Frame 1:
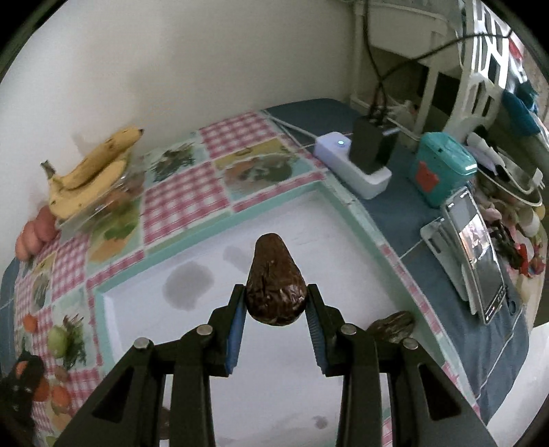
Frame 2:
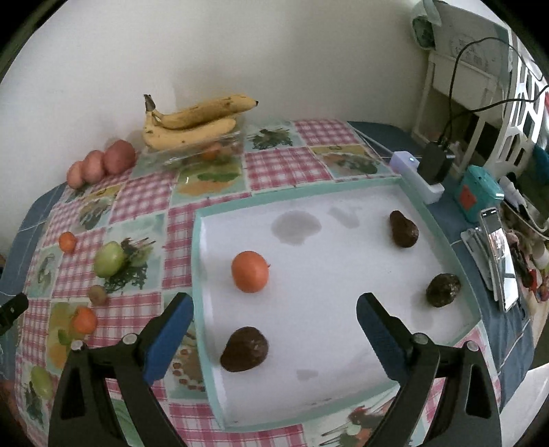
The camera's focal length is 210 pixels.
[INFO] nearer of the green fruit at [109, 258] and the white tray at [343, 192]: green fruit
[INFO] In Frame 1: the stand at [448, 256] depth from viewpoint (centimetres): 19
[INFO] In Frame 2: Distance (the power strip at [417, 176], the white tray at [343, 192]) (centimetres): 16
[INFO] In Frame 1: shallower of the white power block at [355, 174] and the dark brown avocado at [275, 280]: dark brown avocado
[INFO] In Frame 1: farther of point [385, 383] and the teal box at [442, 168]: teal box at [442, 168]
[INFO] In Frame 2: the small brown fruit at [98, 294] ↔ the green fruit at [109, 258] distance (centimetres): 5
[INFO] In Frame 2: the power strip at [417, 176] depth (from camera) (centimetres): 29
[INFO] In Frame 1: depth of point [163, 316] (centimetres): 19
